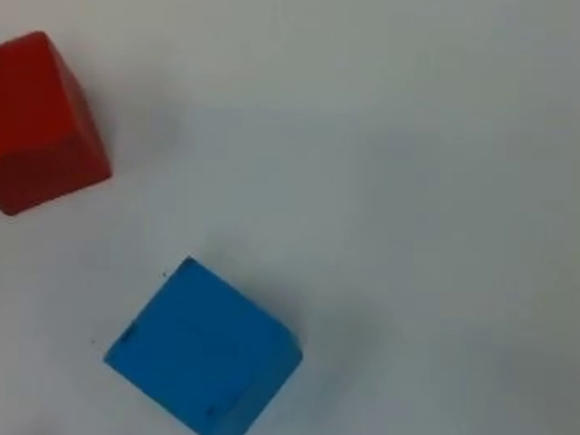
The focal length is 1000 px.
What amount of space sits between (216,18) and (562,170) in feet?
0.577

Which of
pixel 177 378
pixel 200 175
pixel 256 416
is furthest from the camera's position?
pixel 200 175

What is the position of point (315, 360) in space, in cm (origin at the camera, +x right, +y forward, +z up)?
(1.0, 41.5, -5.9)

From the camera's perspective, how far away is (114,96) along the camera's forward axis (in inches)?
18.58

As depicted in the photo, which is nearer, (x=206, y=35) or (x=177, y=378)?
(x=177, y=378)

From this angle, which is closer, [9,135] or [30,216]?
[9,135]

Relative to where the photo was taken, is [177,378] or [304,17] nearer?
[177,378]

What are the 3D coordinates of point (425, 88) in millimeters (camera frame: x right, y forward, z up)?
(62, 457, 59)

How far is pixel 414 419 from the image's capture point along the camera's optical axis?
401 millimetres

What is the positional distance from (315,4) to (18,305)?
0.193 metres

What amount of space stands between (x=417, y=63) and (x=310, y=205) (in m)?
0.084

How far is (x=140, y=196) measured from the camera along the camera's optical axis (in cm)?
45.1

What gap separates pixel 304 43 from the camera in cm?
47.2

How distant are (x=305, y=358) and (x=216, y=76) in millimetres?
141

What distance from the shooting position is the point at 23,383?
0.425 metres

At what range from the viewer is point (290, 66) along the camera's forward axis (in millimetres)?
468

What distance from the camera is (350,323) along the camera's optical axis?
419 mm

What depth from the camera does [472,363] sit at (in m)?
0.406

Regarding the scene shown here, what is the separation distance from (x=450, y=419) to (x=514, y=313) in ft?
0.172

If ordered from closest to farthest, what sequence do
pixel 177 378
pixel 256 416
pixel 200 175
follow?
pixel 177 378 → pixel 256 416 → pixel 200 175

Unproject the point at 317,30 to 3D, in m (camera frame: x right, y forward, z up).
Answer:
(0.013, 0.474, 0.087)

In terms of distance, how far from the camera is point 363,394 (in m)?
0.407

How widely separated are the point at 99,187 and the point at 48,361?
0.081 meters
